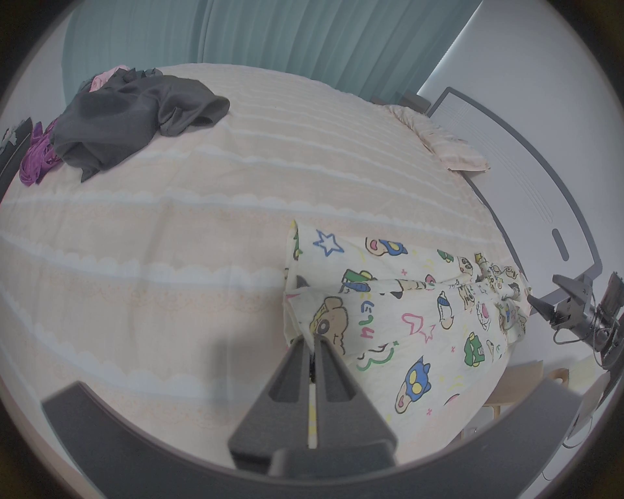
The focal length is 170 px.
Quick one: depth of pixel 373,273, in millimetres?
Close to 141 millimetres.
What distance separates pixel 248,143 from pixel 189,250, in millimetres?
Looks like 175 millimetres.
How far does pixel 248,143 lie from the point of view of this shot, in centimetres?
That's 20.3 centimetres.
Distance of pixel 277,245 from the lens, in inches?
The camera is 5.6 inches from pixel 277,245.
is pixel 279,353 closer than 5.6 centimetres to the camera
no
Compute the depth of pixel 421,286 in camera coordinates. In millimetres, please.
138 millimetres from the camera.
